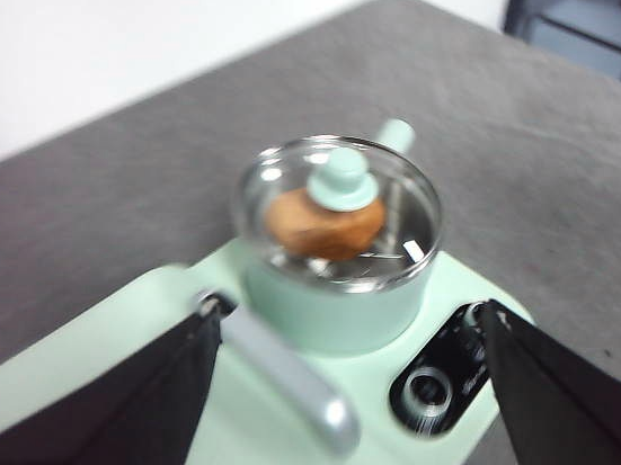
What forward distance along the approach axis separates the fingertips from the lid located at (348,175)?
23.2cm

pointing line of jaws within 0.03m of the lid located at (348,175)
nope

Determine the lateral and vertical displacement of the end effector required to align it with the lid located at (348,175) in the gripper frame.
left by 0.3cm, down by 4.0cm

